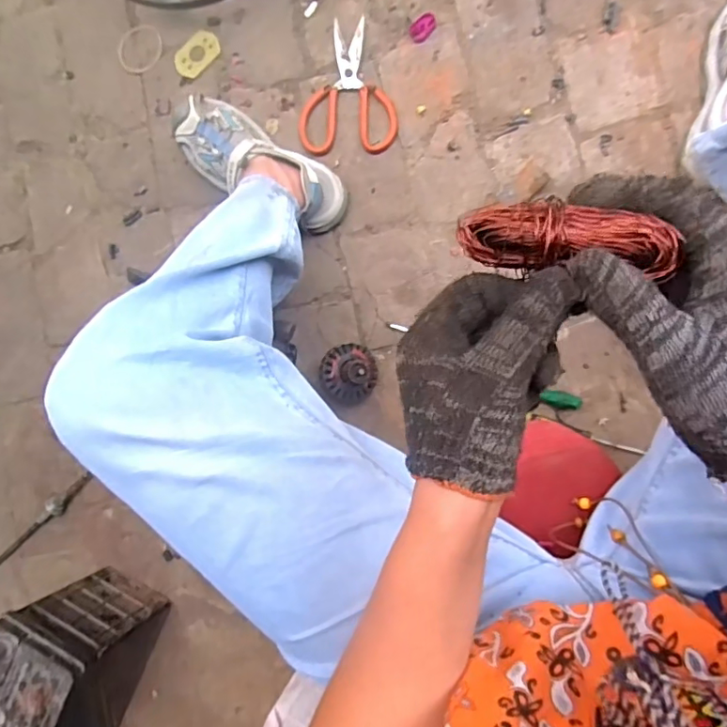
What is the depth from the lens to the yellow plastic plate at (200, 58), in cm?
80.4
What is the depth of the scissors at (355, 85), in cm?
78.1
